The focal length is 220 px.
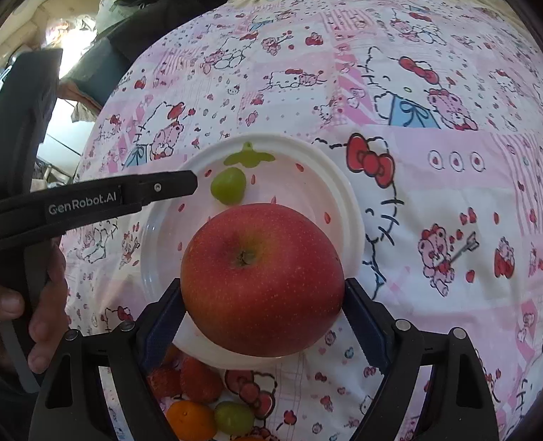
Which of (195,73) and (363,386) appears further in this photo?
(195,73)

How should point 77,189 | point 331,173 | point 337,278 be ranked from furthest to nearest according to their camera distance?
point 331,173 → point 337,278 → point 77,189

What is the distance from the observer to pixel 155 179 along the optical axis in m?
0.119

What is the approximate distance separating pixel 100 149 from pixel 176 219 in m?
0.245

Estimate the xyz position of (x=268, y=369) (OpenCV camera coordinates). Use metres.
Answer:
(-0.002, 0.113, 0.139)

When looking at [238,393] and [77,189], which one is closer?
[77,189]

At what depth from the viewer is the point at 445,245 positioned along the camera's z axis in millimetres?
121

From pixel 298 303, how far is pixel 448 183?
0.477 ft

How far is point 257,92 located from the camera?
8.93 inches

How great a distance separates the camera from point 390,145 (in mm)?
148

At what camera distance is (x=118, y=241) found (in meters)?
0.241

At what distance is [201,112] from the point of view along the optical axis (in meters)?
0.246

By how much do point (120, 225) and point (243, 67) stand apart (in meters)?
0.279

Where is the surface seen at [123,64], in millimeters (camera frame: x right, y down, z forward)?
(-366, -395, 350)

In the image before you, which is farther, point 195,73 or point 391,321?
point 195,73

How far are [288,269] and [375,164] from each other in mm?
118

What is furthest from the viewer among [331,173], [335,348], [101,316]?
[101,316]

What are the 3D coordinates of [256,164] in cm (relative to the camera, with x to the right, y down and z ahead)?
(-1.4, -5.2, 19.9)

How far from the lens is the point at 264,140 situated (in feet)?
0.621

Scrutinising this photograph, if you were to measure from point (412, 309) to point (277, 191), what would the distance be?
146 mm

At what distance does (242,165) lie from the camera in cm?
20.4

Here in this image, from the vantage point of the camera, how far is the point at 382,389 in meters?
0.042

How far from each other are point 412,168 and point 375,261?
7.6 centimetres
